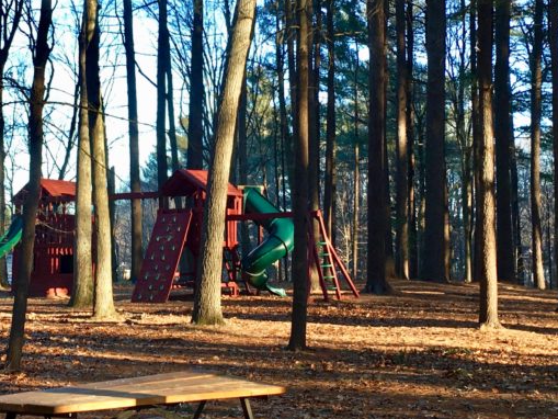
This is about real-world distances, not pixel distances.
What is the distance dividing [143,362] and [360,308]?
6.54m

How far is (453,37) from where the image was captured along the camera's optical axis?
3295 centimetres

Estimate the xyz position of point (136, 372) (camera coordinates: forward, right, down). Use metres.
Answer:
(9.93, -1.42, 1.62)

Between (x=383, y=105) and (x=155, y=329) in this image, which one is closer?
(x=155, y=329)

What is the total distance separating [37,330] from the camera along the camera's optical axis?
13.1 m

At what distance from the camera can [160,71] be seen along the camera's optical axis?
2940 centimetres

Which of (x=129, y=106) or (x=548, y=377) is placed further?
(x=129, y=106)

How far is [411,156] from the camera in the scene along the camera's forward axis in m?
29.7

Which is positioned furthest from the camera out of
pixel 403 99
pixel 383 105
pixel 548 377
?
pixel 403 99

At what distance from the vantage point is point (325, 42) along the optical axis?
25440mm

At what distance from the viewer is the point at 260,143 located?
38478mm

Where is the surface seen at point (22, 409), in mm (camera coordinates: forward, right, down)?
(4376, -1134, 883)

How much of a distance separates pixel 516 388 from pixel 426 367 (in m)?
1.32

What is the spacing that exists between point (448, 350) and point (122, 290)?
1259cm

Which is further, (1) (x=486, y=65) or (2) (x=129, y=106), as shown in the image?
(2) (x=129, y=106)

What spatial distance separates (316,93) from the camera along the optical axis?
1966cm

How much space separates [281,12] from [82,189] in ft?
36.9

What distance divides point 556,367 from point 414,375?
1.49 m

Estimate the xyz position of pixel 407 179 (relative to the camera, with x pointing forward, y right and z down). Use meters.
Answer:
(26.42, 3.36, -0.81)

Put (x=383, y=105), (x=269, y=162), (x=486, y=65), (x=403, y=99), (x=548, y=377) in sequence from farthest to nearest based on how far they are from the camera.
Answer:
(x=269, y=162) > (x=403, y=99) > (x=383, y=105) > (x=486, y=65) > (x=548, y=377)

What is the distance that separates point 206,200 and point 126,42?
15348 millimetres

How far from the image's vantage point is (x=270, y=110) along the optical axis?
38774mm

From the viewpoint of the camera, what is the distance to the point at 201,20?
29.4 metres
